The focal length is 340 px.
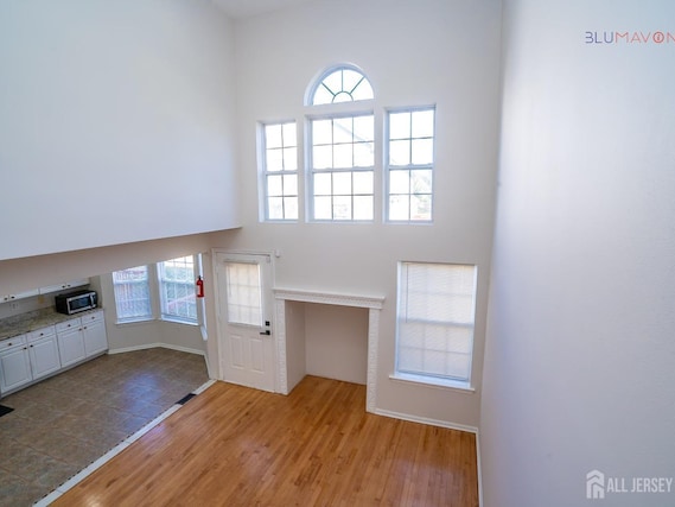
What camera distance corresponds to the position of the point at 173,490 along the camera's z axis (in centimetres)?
367

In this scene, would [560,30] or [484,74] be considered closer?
[560,30]

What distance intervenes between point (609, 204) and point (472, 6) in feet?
13.8

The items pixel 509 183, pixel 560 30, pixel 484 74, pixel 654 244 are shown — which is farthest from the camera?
pixel 484 74

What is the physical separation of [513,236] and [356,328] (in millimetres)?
3556

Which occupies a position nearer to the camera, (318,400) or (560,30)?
(560,30)

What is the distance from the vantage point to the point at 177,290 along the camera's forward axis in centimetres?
762

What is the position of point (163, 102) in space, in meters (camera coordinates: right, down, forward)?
(-2.02, -1.74, 3.92)

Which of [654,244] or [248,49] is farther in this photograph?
[248,49]

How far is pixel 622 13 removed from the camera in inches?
30.7

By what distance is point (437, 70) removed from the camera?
13.6ft

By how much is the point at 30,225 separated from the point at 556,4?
373 centimetres

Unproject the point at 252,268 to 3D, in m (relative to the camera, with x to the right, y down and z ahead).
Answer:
(-1.39, 0.25, 5.50)

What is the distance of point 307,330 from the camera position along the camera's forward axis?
5.94 m

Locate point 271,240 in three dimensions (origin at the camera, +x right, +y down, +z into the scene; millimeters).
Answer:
(-1029, -201, 5245)

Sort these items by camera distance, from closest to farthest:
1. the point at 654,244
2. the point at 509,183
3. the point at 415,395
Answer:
1. the point at 654,244
2. the point at 509,183
3. the point at 415,395

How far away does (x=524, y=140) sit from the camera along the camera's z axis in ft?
6.75

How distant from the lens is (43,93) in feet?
9.12

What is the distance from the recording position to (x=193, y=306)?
24.8 ft

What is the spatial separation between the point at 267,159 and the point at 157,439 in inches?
166

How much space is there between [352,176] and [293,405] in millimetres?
3571

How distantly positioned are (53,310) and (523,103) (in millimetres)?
8782

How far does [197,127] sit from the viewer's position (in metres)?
4.45
